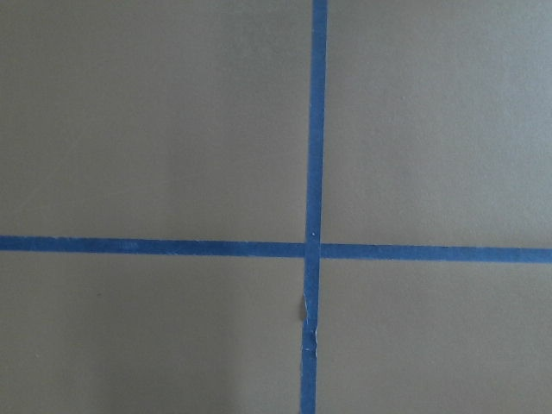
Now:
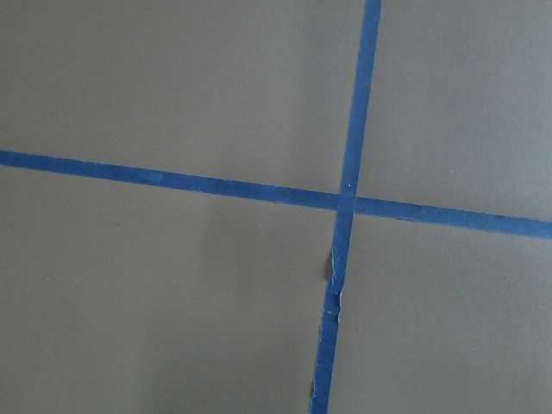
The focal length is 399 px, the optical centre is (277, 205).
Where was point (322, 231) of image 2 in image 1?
[293, 278]
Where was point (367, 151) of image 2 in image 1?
[326, 200]
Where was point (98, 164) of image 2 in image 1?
[71, 238]
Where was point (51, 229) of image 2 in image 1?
[32, 307]
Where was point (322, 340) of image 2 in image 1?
[303, 374]
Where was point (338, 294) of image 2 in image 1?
[313, 332]
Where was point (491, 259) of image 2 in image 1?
[440, 285]
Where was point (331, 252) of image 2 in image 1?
[303, 295]
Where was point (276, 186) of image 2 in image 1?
[247, 242]
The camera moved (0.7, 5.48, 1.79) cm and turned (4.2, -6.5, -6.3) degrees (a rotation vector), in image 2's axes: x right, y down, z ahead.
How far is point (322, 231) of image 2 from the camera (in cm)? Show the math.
Same point in image 1: (293, 278)
Lens distortion: small
Without the rotation = (293, 278) rotated by (-4.2, 6.5, 6.3) degrees = (329, 313)
Disparity in y = 313 - 231 = 82 px
Pixels from centre = 313 - 205 = 108 px
Depth = (focal length * move down - pixels from centre * move ahead) / disparity = (399 * 5.48 - 108 * 1.79) / 82 = (2186.52 - 193.32) / 82 = 1993.2 / 82 = 24.3 cm
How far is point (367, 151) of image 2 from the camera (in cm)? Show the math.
Same point in image 1: (326, 200)
Lens distortion: small
Without the rotation = (326, 200) rotated by (-4.2, 6.5, 6.3) degrees = (372, 238)
Disparity in y = 238 - 151 = 87 px
Pixels from centre = 238 - 205 = 33 px
Depth = (focal length * move down - pixels from centre * move ahead) / disparity = (399 * 5.48 - 33 * 1.79) / 87 = (2186.52 - 59.07) / 87 = 2127.45 / 87 = 24.5 cm
